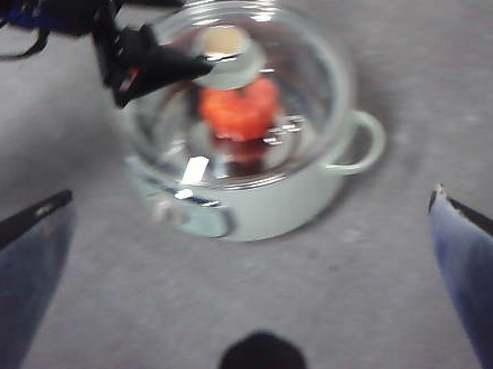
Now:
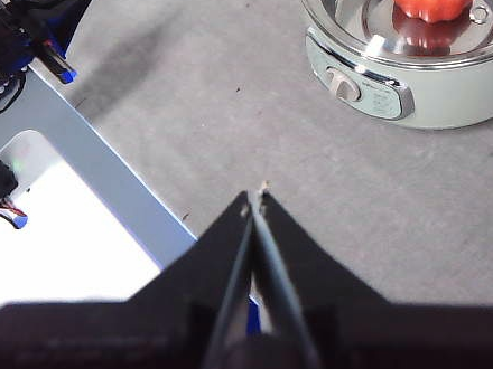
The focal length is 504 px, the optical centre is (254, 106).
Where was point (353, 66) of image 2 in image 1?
[175, 192]
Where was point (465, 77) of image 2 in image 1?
[275, 192]
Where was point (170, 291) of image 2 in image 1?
on the gripper
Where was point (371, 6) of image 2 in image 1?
[189, 130]
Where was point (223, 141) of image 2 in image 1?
hidden
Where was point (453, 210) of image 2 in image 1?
[285, 318]
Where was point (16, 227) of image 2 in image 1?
out of view
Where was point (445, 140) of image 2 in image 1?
[270, 248]
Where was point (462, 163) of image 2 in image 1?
[287, 269]
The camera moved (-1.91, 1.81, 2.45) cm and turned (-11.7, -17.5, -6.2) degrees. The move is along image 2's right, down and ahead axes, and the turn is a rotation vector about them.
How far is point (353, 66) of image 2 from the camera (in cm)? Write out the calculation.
Match in image 1: (175, 192)
Lens distortion: small
With the camera's turn undone = (175, 192) rotated by (11.7, 17.5, 6.2) degrees = (327, 87)
Parallax in x = 327 - 353 = -26 px
Pixels from centre = 327 - 254 = 73 px
Depth = (focal length * move right - pixels from centre * move ahead) / parallax = (504 * (-1.91) - 73 * 2.45) / (-26) = (-962.64 - 178.85) / (-26) = -1141.49 / (-26) = 43.9 cm
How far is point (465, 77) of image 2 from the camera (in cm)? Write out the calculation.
Match in image 1: (275, 192)
Lens distortion: small
With the camera's turn undone = (275, 192) rotated by (11.7, 17.5, 6.2) degrees = (431, 100)
Parallax in x = 431 - 465 = -34 px
Pixels from centre = 431 - 254 = 177 px
Depth = (focal length * move right - pixels from centre * move ahead) / parallax = (504 * (-1.91) - 177 * 2.45) / (-34) = (-962.64 - 433.65) / (-34) = -1396.29 / (-34) = 41.1 cm
